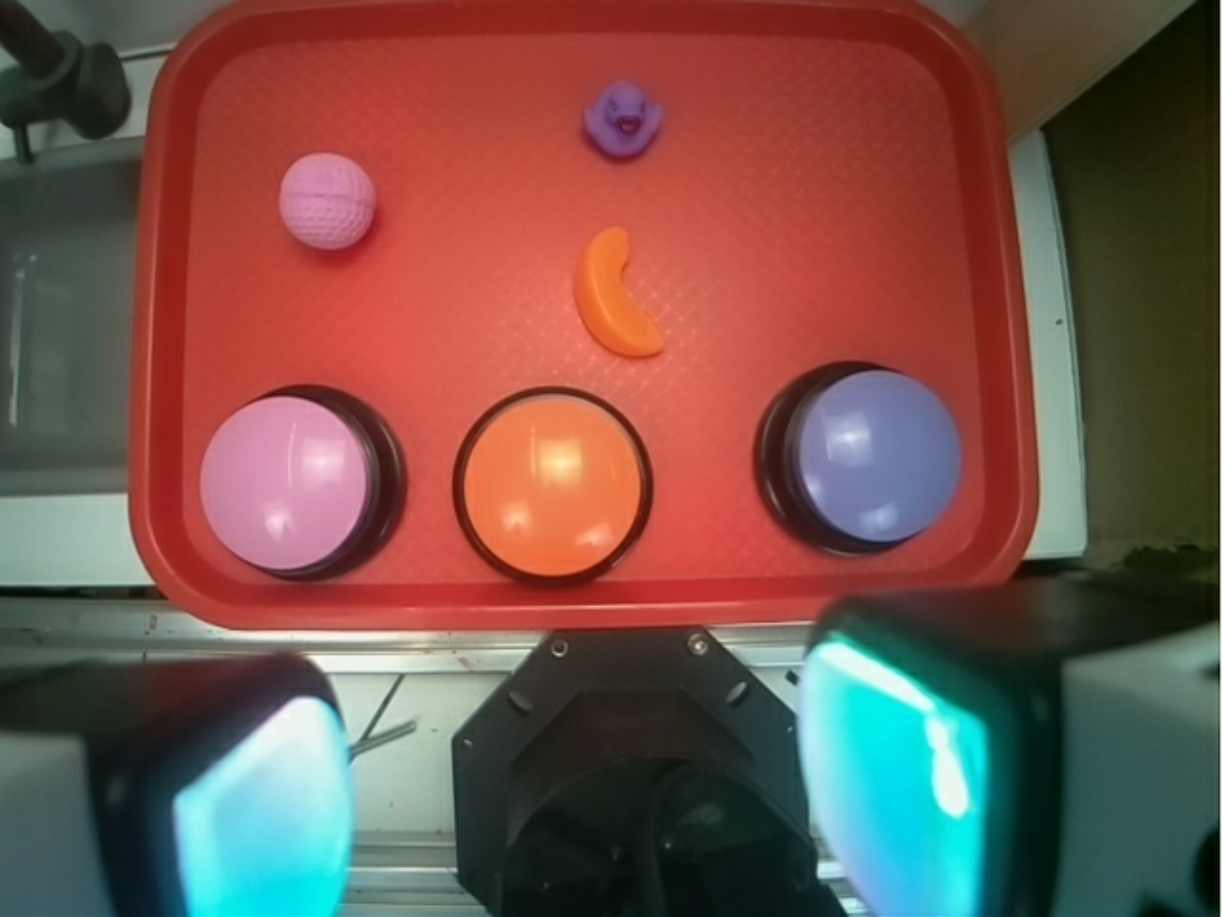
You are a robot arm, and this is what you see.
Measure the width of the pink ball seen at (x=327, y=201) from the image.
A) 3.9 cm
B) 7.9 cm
A) 3.9 cm
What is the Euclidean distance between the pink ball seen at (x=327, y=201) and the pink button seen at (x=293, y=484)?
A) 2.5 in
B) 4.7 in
B) 4.7 in
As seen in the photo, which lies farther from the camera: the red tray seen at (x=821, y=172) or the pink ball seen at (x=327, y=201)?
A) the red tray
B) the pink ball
A) the red tray
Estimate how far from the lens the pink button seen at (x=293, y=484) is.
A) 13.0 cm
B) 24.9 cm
B) 24.9 cm
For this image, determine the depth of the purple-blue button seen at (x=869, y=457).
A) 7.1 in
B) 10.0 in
B) 10.0 in
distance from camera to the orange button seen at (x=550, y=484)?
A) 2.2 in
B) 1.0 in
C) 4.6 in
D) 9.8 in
D) 9.8 in
